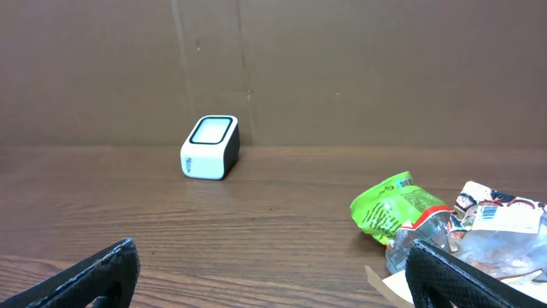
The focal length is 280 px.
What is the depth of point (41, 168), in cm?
63.2
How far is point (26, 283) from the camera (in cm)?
33.1
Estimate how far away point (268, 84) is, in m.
0.598
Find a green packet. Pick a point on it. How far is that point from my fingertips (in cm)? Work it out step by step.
Where the fingertips would meet: pixel (270, 254), depth ~ 9.5 cm
Green packet: pixel (390, 206), depth ~ 33.9 cm
Forward = object depth - fingertip depth = 33.9 - 9.5 = 24.4 cm
Right of the fingertips ~ 14.6 cm
Down from the fingertips ~ 3.1 cm
Distance = sqrt(forward**2 + right**2 + down**2) = sqrt(24.4**2 + 14.6**2 + 3.1**2) = 28.6 cm
